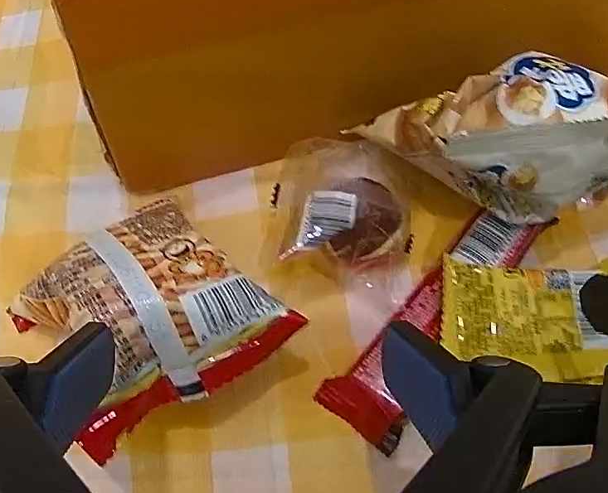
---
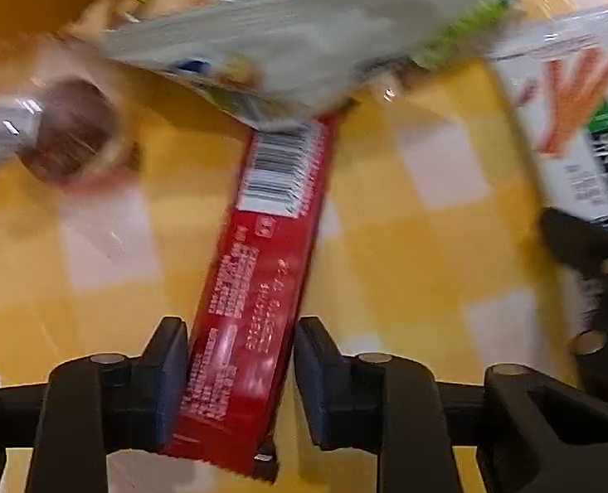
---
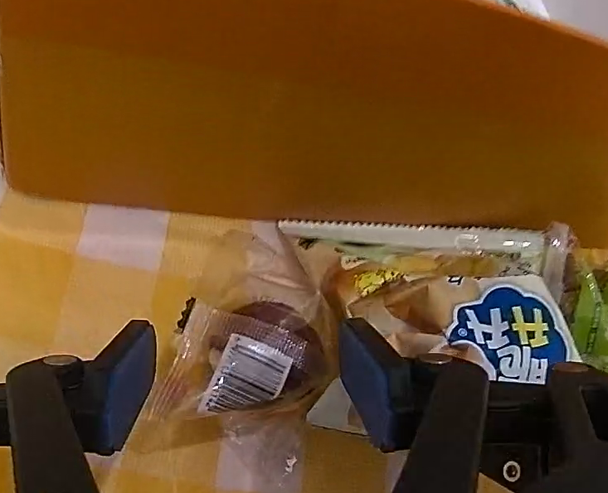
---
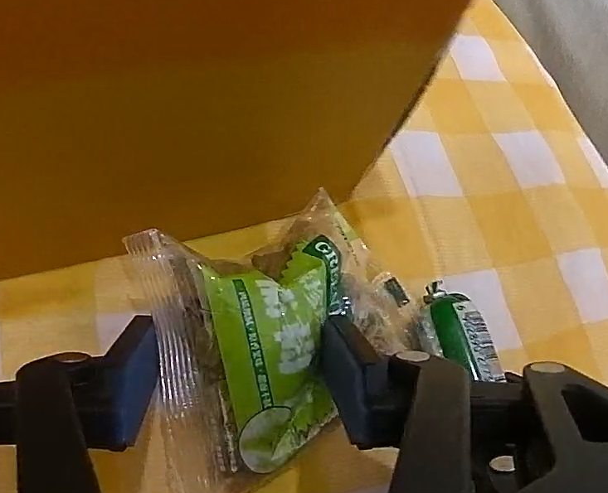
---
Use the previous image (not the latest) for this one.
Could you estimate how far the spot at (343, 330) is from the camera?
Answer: 5.4 inches
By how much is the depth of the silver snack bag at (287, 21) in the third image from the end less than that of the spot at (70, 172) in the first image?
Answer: 5.0 inches
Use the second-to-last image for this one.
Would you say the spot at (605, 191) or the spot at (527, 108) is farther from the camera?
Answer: the spot at (605, 191)
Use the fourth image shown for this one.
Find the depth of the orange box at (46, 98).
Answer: 4.3 inches
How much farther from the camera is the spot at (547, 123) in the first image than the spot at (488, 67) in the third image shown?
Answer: 1.8 inches
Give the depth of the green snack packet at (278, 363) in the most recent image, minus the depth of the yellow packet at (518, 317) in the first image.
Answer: -3.2 inches
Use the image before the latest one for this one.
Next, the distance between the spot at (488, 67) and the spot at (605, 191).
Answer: 4.2 inches
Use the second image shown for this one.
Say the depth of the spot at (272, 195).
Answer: 6.9 inches
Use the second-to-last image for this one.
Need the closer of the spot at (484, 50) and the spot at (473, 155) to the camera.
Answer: the spot at (484, 50)
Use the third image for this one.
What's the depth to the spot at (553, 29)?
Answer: 5.3 inches
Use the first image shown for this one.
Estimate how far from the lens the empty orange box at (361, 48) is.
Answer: 8.8 inches
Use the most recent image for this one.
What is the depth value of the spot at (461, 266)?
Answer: 8.6 inches
